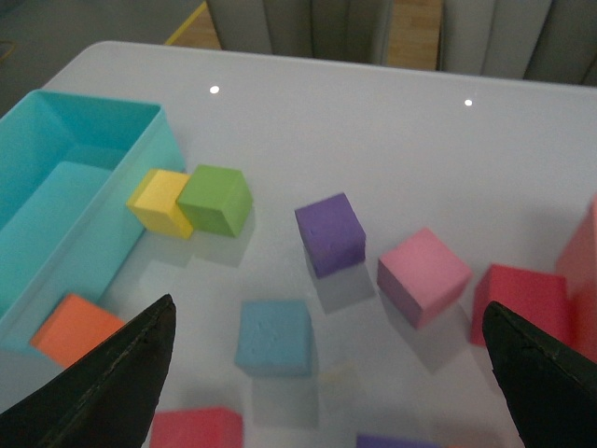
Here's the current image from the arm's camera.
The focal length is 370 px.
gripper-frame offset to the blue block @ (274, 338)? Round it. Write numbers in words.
Three centimetres to the left, eighteen centimetres down, sixteen centimetres forward

